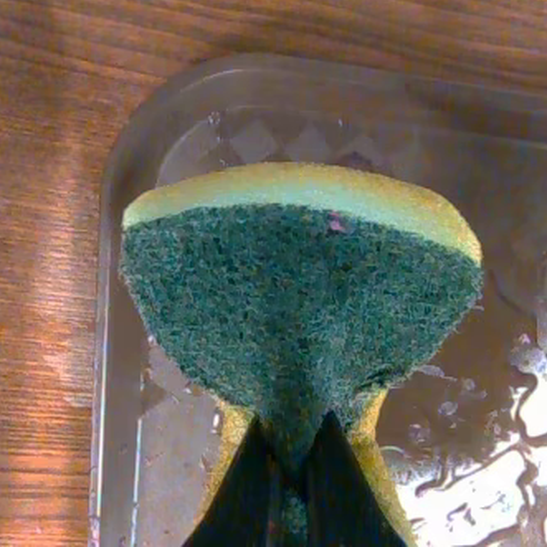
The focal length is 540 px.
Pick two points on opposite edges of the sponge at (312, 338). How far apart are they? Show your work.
Physical size ≈ 4.7 cm
Edges: (136, 301), (422, 362)
Size in pixels = √((422 − 136)² + (362 − 301)²) = 292 px
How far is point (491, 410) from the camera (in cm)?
21.3
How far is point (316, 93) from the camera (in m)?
0.169
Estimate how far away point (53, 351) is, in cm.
19.1
